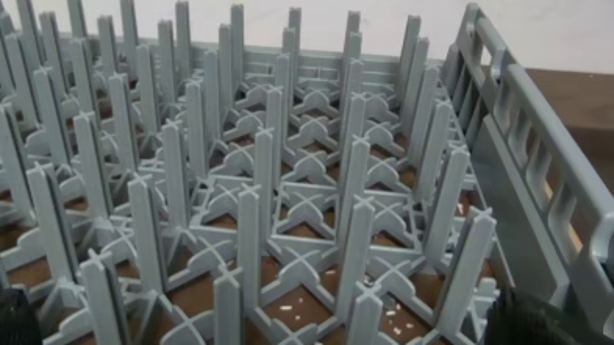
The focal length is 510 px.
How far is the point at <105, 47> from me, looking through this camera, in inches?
That's 18 inches.
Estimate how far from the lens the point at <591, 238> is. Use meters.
The camera is 0.24 meters from the point at <591, 238>.
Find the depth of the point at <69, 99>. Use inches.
The point at <69, 99> sits about 18 inches away.
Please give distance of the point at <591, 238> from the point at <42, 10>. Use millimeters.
That's roughly 612 millimeters.
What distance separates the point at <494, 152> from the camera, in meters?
Looks like 0.37 meters.
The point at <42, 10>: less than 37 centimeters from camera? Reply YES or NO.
NO
